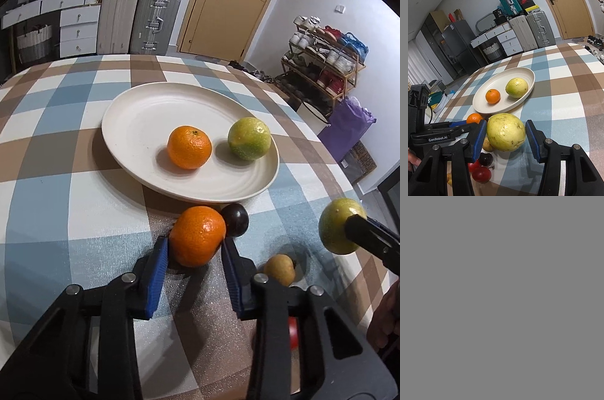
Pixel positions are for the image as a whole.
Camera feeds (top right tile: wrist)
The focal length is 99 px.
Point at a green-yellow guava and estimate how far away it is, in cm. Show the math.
Position in the image: (517, 87)
Edges: (509, 95), (524, 79)
Span in pixels = √((524 − 509)² + (95 − 79)²) = 22 px
Actual span ≈ 5.1 cm
Depth = focal length × actual span / span in pixels = 99 × 5.1 / 22 = 22.9 cm
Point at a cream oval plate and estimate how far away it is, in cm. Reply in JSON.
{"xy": [501, 81], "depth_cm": 34.6}
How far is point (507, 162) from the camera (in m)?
0.142
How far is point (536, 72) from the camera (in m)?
0.301
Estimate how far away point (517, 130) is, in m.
0.105
